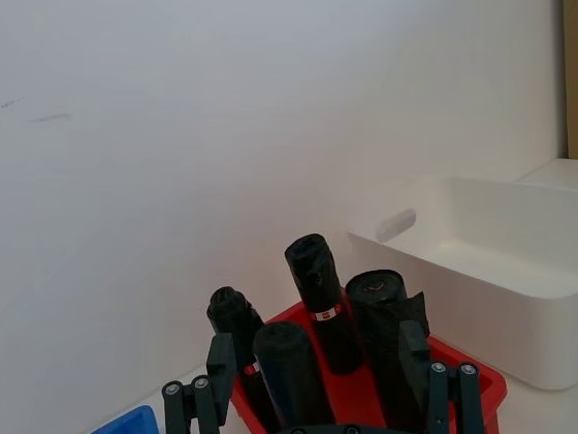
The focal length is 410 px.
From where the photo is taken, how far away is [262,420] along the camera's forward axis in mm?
399

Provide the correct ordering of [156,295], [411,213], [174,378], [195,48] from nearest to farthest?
1. [195,48]
2. [156,295]
3. [174,378]
4. [411,213]

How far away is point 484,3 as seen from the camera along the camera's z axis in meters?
0.66

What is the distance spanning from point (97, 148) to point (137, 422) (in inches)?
11.12

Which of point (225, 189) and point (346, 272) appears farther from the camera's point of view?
point (346, 272)

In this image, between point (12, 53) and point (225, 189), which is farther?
point (225, 189)

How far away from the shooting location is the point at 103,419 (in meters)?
0.51

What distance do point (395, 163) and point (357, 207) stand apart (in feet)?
0.31

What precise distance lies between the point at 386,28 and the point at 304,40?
140mm

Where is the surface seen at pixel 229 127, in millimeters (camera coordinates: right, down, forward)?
(-73, -111, 505)

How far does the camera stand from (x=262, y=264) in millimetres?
565

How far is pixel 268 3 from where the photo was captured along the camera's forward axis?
0.50 meters

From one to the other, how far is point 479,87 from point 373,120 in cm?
23.8

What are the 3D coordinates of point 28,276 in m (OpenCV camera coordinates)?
(-0.276, 0.063, 0.436)

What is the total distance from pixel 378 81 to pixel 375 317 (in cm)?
41.1

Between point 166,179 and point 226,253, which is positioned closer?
point 166,179

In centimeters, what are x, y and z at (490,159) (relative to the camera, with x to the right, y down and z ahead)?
(37.5, -10.7, 74.0)

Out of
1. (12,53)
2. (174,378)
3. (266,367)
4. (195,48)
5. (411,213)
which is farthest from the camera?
(411,213)

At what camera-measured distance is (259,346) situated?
28.3 cm

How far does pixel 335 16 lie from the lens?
54.1cm

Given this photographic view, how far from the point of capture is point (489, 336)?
381 mm

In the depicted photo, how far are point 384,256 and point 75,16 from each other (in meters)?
0.42

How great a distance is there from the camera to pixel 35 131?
0.41 m
